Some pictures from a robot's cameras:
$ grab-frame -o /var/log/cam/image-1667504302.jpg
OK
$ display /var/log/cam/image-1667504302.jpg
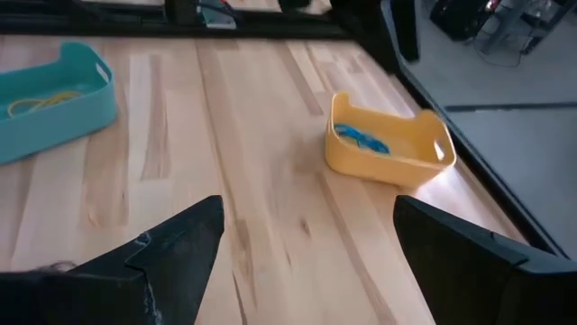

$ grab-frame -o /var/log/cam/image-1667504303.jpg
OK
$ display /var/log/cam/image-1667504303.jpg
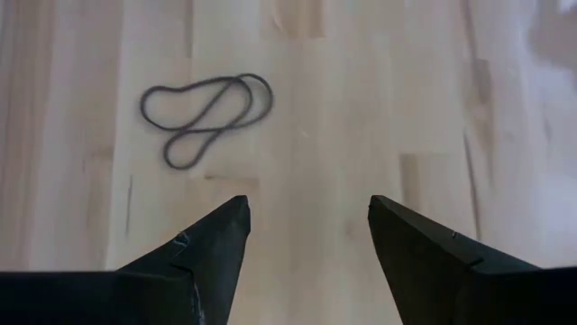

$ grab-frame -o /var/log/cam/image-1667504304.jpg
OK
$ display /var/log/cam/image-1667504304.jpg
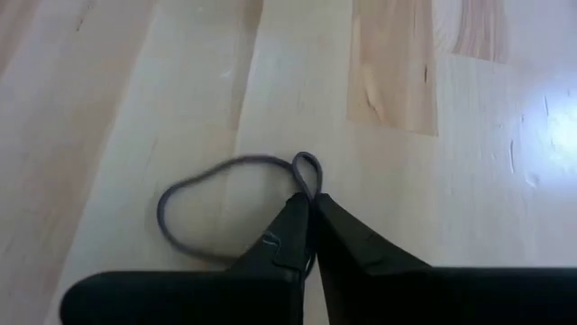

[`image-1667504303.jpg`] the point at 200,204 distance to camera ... 175 millimetres
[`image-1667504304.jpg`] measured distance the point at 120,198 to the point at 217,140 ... 38 millimetres
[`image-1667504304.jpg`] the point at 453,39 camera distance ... 142 millimetres
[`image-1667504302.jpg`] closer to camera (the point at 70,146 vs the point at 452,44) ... the point at 70,146
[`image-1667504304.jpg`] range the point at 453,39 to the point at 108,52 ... 155 millimetres
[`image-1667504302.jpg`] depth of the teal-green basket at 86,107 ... 303 millimetres
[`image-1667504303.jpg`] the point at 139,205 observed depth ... 174 millimetres
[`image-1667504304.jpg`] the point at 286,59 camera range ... 124 millimetres
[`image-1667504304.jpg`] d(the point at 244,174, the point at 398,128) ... 67 millimetres
